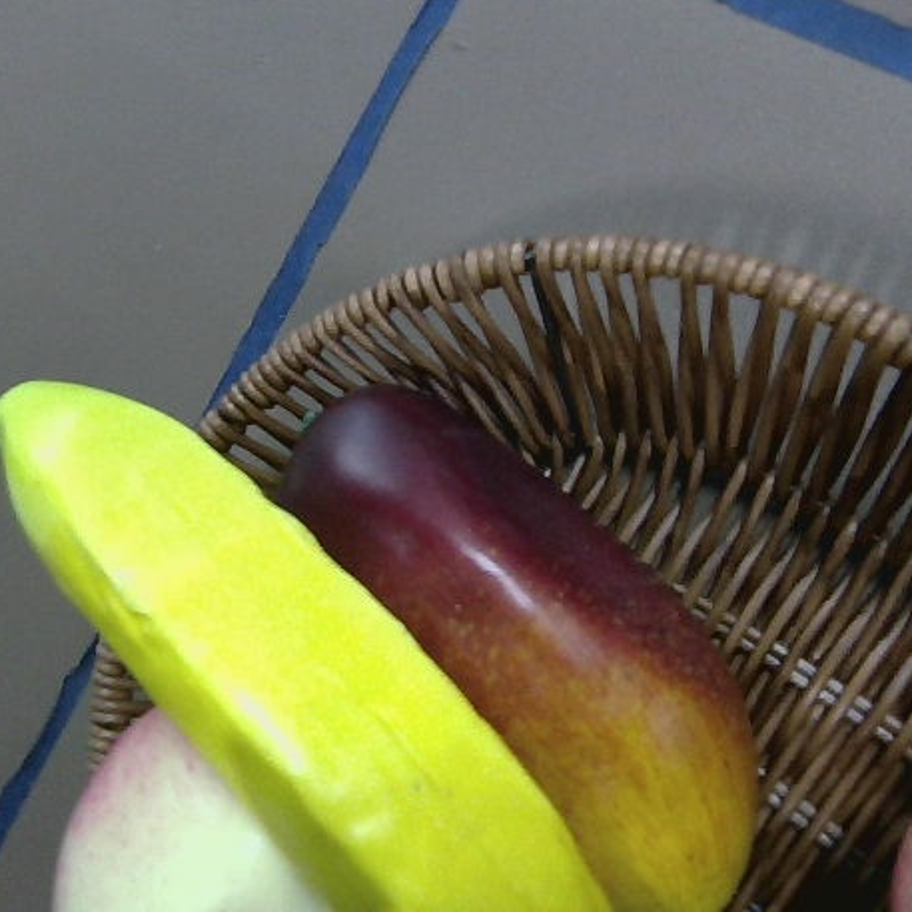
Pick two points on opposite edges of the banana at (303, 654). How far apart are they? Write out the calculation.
Physical size ≈ 3.6 cm
Edge pixels: (193, 745), (372, 598)
Size in the image = √((372 − 193)² + (745 − 598)²) = 232 px
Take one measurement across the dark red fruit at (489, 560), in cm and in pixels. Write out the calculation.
Physical size ≈ 9.6 cm
Edge pixels: (351, 395), (682, 790)
Size in the image = √((682 − 351)² + (790 − 395)²) = 515 px
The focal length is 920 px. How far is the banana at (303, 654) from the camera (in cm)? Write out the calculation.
Distance from the camera = focal length × physical size / size in the image = 920 × 3.6 / 232 = 14.3 cm
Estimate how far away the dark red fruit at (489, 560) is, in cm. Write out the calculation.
Distance from the camera = focal length × physical size / size in the image = 920 × 9.6 / 515 = 17.1 cm
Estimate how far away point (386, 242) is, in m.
0.245
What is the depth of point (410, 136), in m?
0.244
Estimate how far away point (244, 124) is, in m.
0.268
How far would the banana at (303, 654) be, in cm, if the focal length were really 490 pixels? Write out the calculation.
Distance from the camera = focal length × physical size / size in the image = 490 × 3.6 / 232 = 7.6 cm
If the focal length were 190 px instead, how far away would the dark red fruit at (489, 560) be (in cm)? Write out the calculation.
Distance from the camera = focal length × physical size / size in the image = 190 × 9.6 / 515 = 3.5 cm
